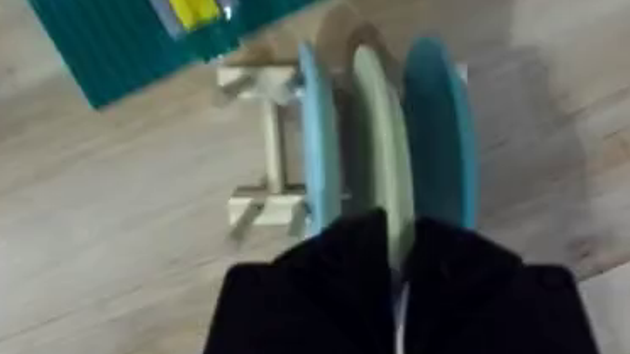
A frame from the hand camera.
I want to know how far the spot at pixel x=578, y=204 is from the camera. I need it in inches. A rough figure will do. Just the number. 13
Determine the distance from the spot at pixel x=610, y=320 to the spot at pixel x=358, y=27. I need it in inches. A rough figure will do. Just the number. 9
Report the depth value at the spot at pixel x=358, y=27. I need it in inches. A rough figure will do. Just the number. 13
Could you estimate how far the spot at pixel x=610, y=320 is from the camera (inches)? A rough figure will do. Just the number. 14
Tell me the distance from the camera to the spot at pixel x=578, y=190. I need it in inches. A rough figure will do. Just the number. 13
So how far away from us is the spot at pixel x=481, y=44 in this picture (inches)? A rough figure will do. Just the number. 13
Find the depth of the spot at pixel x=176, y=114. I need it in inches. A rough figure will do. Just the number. 13
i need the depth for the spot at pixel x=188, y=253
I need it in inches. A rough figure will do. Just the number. 14
